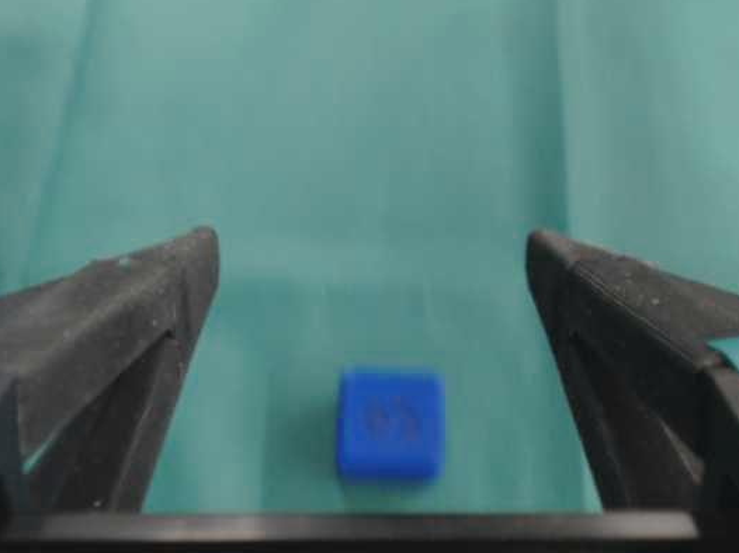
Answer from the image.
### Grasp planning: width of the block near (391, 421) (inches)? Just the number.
1.5

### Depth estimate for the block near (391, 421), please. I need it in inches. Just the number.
12.6

